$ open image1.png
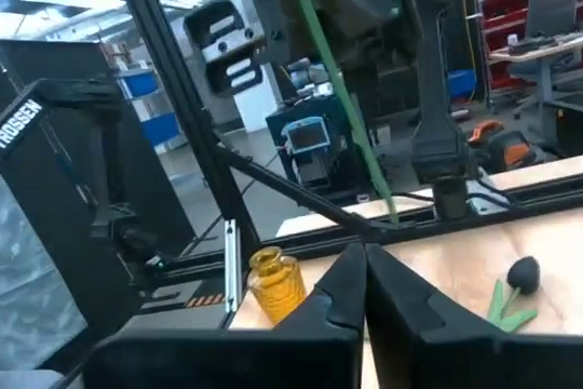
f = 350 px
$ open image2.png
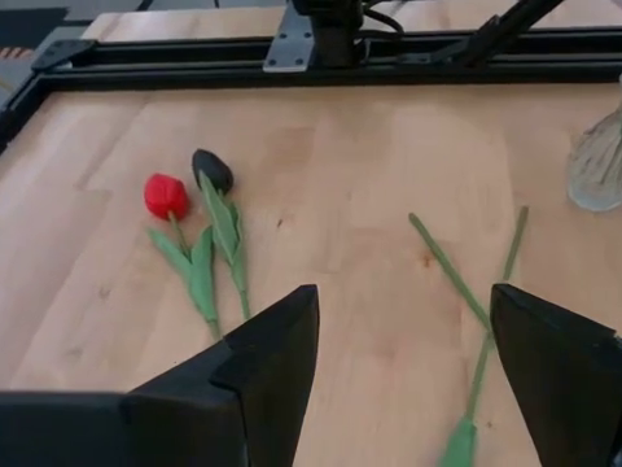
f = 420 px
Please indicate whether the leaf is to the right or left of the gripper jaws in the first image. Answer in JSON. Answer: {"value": "right"}
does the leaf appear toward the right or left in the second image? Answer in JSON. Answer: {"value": "left"}
